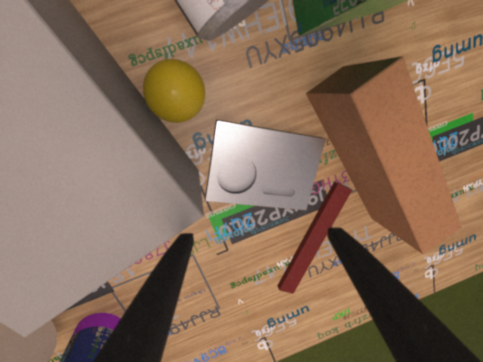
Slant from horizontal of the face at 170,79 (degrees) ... 21
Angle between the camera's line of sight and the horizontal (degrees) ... 68
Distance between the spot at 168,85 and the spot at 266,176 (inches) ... 4
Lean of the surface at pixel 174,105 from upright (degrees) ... 67
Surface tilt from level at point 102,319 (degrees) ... 90
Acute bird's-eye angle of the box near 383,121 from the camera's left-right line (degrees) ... 56
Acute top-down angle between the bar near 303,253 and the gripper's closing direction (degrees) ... 63
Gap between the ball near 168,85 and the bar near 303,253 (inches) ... 5
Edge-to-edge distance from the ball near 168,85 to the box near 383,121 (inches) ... 3
